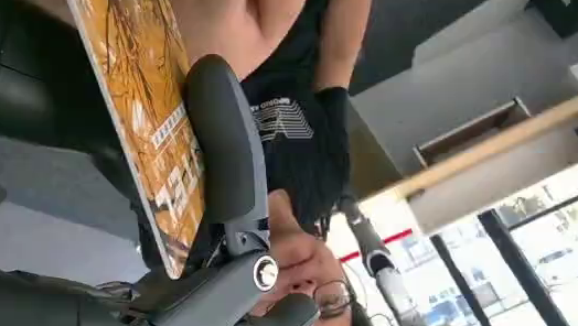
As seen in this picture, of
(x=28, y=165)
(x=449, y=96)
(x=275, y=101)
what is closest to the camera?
(x=275, y=101)

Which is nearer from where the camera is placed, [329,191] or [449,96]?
[329,191]

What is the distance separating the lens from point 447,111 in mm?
3333

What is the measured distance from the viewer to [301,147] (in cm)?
94.6

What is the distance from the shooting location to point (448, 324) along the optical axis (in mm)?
3876

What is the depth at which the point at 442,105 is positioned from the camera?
3.353m

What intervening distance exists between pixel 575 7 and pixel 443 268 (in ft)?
6.577

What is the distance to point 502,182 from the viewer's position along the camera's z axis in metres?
2.870

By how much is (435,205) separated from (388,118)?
74.6 centimetres

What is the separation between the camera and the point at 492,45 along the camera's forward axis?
3.427m

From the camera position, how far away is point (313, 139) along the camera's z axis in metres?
0.973

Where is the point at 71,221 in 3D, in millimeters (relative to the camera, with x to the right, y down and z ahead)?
(-1410, 379, 2907)

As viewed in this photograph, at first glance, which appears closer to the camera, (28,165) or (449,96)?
(28,165)

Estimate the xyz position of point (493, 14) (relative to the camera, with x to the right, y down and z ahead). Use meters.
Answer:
(1.269, -0.932, 3.284)

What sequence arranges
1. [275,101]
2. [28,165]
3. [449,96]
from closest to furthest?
[275,101] < [28,165] < [449,96]

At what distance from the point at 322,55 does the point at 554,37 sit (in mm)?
2883

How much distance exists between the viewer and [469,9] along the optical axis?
10.246 ft

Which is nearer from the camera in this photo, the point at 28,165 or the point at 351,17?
the point at 351,17

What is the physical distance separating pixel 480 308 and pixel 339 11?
11.342ft

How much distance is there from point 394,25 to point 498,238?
2014mm

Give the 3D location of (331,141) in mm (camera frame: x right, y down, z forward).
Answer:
(82, -43, 1013)

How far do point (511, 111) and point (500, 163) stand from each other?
0.963 feet

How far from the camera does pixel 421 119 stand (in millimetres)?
3340
